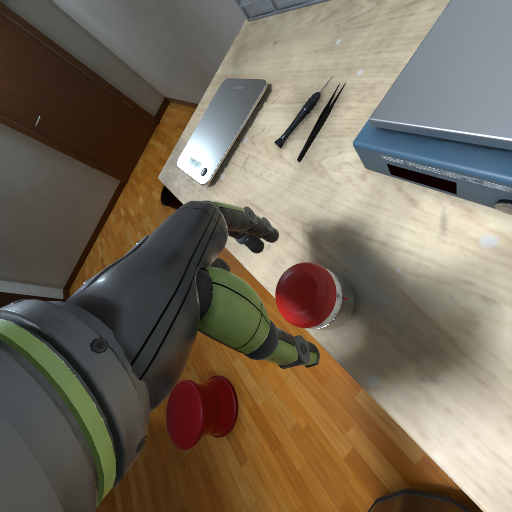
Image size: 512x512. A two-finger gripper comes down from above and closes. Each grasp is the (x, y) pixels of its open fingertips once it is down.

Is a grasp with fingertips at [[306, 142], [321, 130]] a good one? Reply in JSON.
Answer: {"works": false, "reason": "slips"}

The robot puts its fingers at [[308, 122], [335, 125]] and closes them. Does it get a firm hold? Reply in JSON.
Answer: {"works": true}

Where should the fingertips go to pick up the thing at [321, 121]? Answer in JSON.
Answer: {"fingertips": [[312, 123], [329, 124]]}

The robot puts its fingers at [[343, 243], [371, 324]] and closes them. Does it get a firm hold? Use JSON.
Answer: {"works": false, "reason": "slips"}

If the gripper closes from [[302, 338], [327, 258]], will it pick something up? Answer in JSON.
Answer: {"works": true}

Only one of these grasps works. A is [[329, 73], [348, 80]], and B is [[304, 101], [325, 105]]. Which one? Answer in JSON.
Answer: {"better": "B", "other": "slips"}

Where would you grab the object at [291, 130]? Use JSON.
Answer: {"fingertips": [[295, 114], [310, 123]]}

